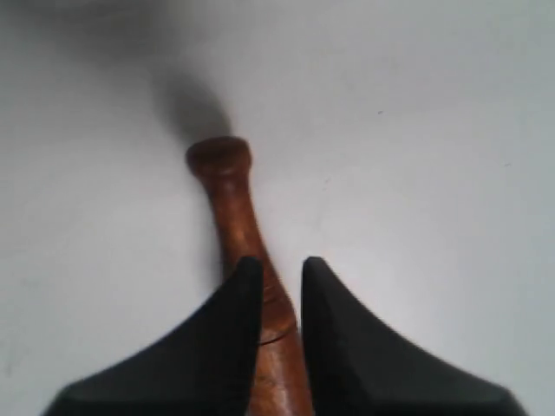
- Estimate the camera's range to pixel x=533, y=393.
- Somewhere near 0.243 m.
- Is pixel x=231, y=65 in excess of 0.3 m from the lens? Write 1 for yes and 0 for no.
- 0
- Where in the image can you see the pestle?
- x=227, y=195
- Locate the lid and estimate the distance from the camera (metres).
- I don't see the lid anywhere in the frame.
